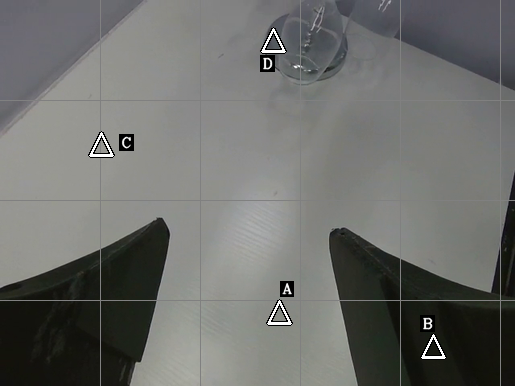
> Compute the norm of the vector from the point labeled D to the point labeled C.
Approx. 0.345 m
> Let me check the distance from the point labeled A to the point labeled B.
Approx. 0.338 m
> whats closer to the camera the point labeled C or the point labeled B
The point labeled B
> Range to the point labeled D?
Approx. 0.564 m
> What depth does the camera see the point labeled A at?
Approx. 0.388 m
